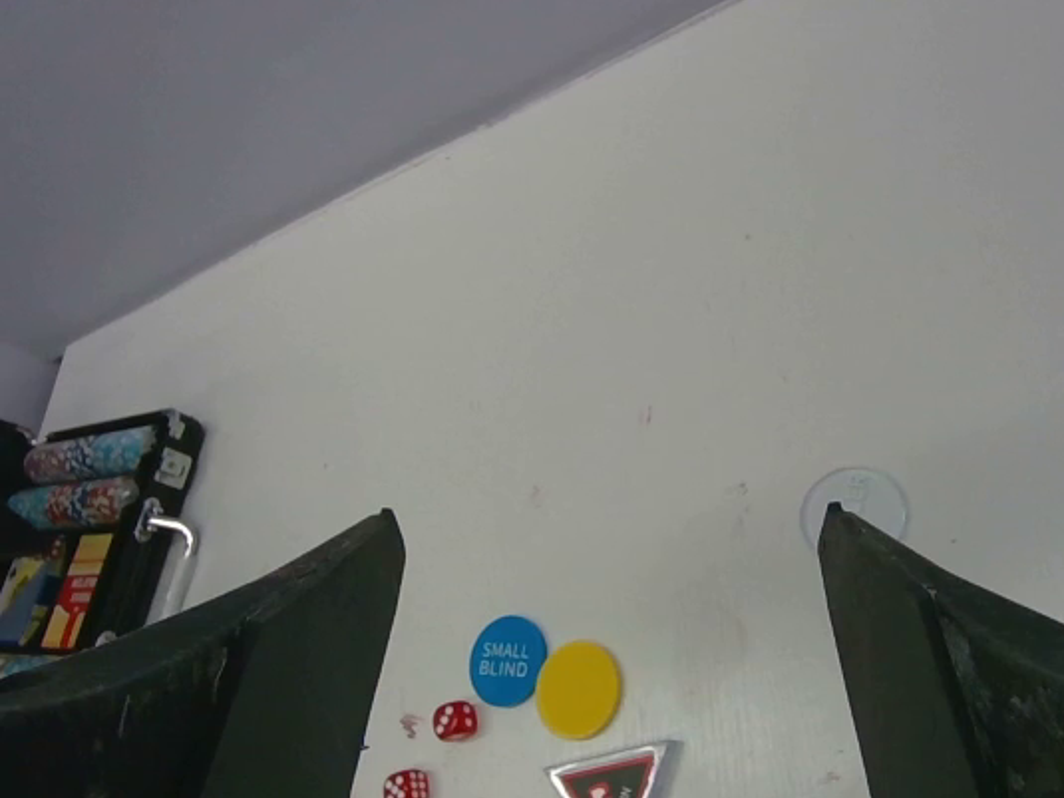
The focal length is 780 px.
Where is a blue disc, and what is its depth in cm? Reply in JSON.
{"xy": [510, 651], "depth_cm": 43.7}
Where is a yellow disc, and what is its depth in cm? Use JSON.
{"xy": [581, 687], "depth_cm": 40.9}
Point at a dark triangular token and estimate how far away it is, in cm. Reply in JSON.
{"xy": [611, 791], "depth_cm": 37.5}
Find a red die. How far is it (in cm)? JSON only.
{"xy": [404, 787], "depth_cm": 43.2}
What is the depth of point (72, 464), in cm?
66.6
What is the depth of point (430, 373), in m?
0.568
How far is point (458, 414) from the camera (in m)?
0.537
